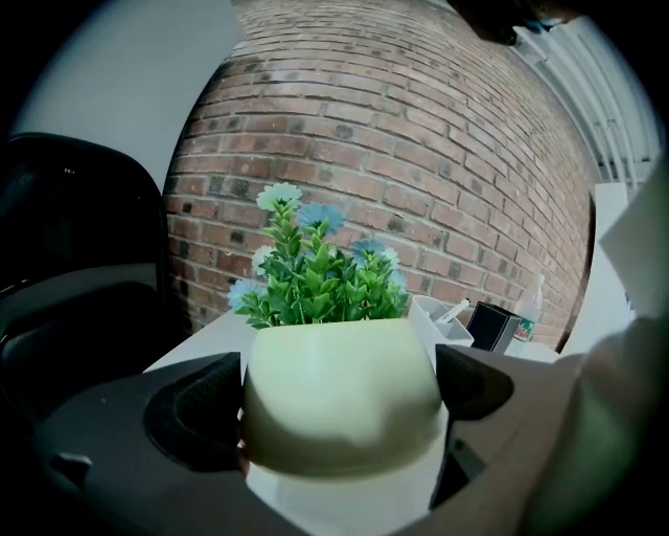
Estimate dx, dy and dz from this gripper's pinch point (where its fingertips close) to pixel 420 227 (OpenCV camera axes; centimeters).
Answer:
(18.6, -14.7, 22.0)

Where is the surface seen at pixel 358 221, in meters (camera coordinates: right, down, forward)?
(0.047, -0.102, 0.329)

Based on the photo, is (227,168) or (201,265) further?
(201,265)

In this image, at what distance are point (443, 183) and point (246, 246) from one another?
495 millimetres

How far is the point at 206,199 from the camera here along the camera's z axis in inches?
12.58

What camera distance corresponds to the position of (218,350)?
16.0 centimetres

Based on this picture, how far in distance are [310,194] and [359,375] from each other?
13.30 inches

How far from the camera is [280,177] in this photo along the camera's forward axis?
1.025 feet

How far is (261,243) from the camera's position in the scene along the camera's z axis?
340mm

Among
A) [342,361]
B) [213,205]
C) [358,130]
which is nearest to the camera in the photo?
[342,361]

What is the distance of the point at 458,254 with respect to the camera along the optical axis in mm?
340

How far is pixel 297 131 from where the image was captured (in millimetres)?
290

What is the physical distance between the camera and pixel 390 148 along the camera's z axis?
0.296 metres

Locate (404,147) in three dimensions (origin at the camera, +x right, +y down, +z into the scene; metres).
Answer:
(0.157, -0.280, 0.294)

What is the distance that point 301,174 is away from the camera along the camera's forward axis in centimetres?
31.1

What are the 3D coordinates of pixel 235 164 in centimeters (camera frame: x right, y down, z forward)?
(-24.3, -25.2, 30.4)

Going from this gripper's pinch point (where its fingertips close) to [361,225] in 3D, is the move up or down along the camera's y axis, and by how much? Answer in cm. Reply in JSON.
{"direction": "up", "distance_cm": 14.6}

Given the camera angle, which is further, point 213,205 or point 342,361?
point 213,205

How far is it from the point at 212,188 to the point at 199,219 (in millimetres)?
88

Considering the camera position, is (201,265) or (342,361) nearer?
(342,361)

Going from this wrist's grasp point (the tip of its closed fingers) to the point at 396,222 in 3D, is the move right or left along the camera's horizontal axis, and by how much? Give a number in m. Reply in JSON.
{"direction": "right", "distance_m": 0.126}

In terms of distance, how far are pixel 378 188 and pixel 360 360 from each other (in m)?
0.341

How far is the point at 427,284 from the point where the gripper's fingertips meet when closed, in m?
0.326

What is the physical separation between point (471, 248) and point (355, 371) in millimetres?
454

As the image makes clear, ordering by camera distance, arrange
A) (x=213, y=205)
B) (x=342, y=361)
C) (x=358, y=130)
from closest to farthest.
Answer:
(x=342, y=361) → (x=358, y=130) → (x=213, y=205)

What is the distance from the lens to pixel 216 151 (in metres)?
0.295

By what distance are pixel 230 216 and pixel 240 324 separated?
0.854ft
